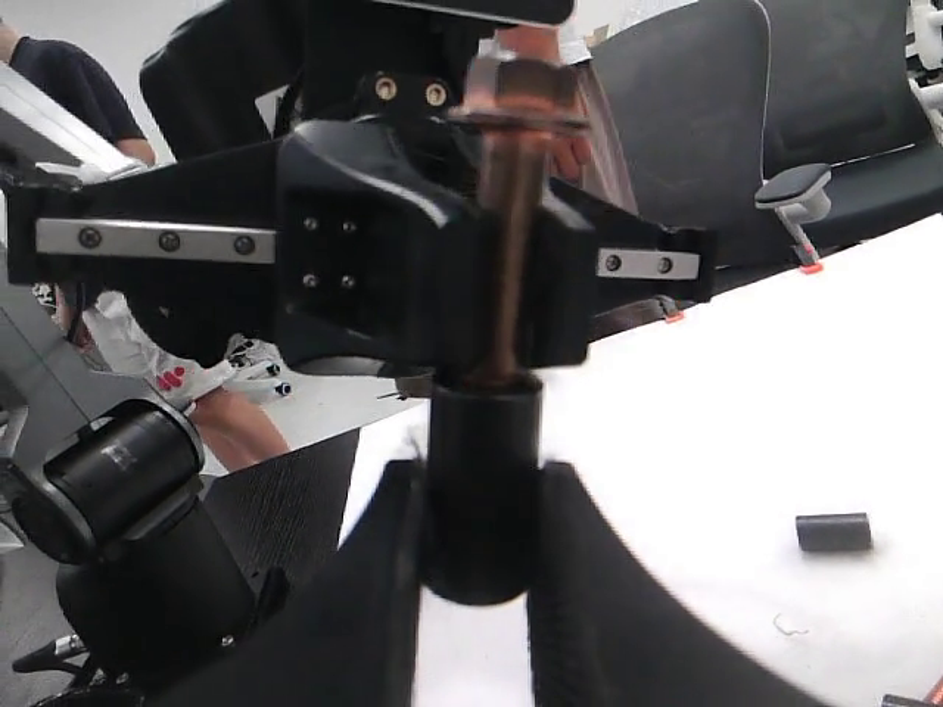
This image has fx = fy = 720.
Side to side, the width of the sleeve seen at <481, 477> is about 16 mm.
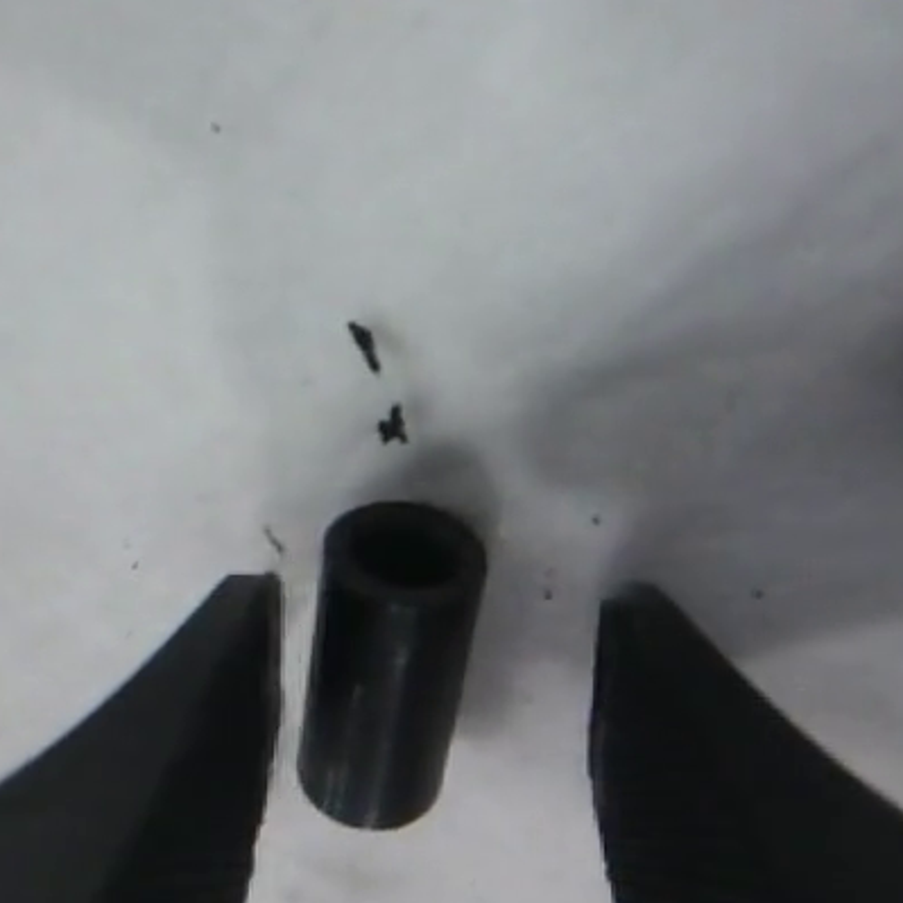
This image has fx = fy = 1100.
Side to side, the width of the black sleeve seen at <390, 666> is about 17 mm.
